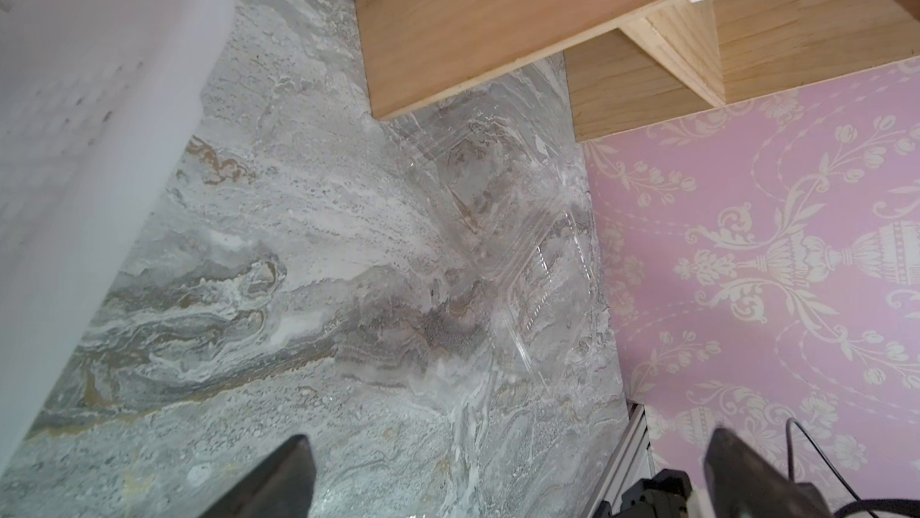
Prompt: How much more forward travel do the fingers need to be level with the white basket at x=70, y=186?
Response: 4.5 cm

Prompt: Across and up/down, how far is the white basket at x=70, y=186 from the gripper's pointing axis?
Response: 12.7 cm left / 4.5 cm up

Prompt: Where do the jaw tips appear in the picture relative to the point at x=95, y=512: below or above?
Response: above

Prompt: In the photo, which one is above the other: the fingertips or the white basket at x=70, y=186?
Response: the white basket at x=70, y=186

